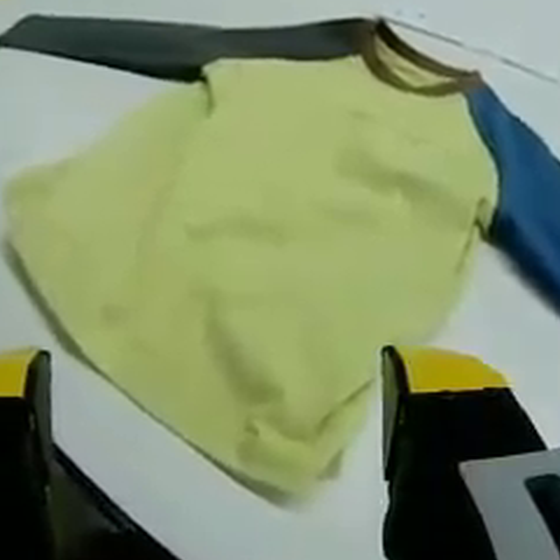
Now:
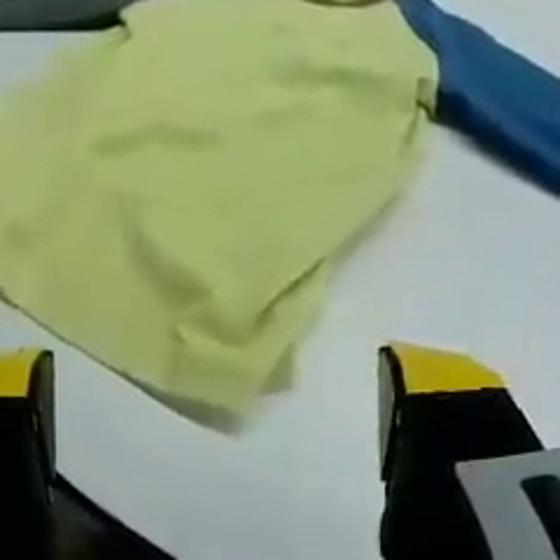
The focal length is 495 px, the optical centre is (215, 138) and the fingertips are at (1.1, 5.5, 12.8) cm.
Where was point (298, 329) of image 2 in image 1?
[351, 431]
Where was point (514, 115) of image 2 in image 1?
[555, 242]
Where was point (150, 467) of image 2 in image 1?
[218, 526]
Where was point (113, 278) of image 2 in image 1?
[192, 362]
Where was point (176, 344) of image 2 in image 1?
[250, 434]
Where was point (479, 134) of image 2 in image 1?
[522, 258]
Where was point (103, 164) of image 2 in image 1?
[186, 246]
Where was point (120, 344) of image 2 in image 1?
[200, 425]
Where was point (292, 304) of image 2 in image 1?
[350, 412]
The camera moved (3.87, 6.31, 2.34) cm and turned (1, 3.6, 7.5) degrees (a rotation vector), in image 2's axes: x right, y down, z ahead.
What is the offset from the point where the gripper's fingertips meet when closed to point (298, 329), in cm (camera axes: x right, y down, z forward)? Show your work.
Match in image 1: (351, 431)
Lens distortion: too large to triangulate
Depth ≈ 18.8 cm
Right of the camera ≈ 3.4 cm
Down from the camera ≈ 7.7 cm
Offset = (right, down, depth) - fingertips = (3.4, 7.7, 18.8) - (1.1, 5.5, 12.8) = (2.3, 2.2, 6.0) cm
Would the fingertips close on that exact spot? no
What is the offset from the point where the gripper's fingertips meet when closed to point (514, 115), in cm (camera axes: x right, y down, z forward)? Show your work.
Match in image 1: (555, 242)
Lens distortion: too large to triangulate
Depth ≈ 27.2 cm
Right of the camera ≈ 19.0 cm
Down from the camera ≈ -1.5 cm
Offset = (right, down, depth) - fingertips = (19.0, -1.5, 27.2) - (1.1, 5.5, 12.8) = (17.9, -7.0, 14.4) cm
Would the fingertips close on that exact spot? no
